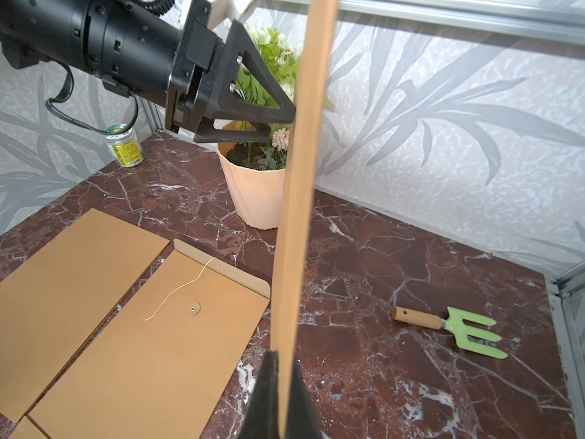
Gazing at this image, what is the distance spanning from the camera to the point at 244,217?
1.838ft

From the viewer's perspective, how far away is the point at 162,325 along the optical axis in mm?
432

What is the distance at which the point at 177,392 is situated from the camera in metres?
0.372

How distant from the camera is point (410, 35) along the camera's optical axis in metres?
0.442

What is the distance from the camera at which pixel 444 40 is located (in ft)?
1.409

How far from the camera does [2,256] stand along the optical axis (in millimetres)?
489

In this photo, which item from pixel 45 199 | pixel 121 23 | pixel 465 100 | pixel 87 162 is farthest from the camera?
pixel 87 162

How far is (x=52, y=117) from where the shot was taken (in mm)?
591

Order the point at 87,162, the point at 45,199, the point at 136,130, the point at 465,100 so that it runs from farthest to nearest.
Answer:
the point at 136,130
the point at 87,162
the point at 45,199
the point at 465,100

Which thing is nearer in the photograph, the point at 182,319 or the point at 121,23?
the point at 121,23

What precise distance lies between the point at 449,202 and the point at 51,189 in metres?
1.030

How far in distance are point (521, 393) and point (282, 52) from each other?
64.5 cm

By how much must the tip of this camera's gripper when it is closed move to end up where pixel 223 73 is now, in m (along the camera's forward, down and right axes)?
(0.083, -0.151, -0.045)

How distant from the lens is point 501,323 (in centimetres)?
48.8

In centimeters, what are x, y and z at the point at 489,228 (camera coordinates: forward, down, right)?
(59.7, 2.0, 45.0)

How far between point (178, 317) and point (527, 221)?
2.397 ft

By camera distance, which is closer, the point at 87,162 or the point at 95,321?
the point at 95,321

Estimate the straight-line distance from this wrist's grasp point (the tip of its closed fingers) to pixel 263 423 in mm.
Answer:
33

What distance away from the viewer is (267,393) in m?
0.071

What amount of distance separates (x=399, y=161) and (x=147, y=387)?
64.0 cm

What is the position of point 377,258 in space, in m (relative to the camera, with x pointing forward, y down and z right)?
(0.559, 0.080, 0.186)

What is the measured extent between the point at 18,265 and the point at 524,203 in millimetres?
1057

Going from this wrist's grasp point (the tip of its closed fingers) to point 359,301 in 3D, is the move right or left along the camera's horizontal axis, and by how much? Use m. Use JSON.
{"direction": "right", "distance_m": 0.135}

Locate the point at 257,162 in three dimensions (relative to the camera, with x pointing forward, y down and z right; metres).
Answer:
(0.544, -0.118, -0.079)

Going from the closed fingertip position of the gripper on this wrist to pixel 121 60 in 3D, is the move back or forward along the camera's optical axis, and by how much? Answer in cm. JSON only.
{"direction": "forward", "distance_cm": 7.5}

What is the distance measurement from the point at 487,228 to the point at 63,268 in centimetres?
93.4

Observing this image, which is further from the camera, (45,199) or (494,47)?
(45,199)
